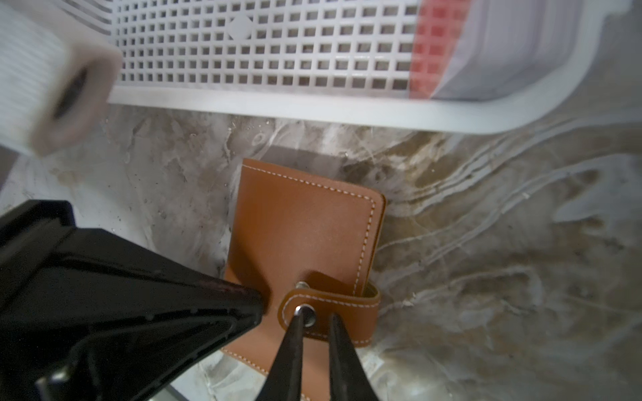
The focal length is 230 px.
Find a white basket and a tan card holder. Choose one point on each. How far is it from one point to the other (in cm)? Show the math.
White basket: at (319, 64), depth ≈ 11.6 cm
Tan card holder: at (306, 227), depth ≈ 10.3 cm
Offset in the image plane ≈ 7.7 cm
Depth offset = 11.6 − 10.3 = 1.3 cm
Straight-line distance = √(offset in the image plane² + depth offset²) = √(7.7² + 1.3²) = 7.8 cm
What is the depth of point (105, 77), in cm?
6.8
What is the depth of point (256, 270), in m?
0.117
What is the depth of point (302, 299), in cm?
9.6
